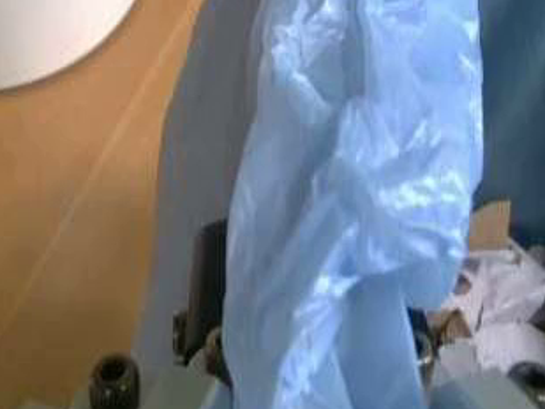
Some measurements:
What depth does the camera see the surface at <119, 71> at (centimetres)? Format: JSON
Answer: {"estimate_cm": 55.4}
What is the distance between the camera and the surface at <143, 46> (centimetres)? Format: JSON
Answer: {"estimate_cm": 57.2}
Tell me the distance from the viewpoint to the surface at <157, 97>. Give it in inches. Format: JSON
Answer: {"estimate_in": 21.7}
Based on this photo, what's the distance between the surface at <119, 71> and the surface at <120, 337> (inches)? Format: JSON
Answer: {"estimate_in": 8.1}
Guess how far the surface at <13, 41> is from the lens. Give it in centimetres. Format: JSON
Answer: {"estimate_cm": 47.9}
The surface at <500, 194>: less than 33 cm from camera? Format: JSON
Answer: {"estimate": true}
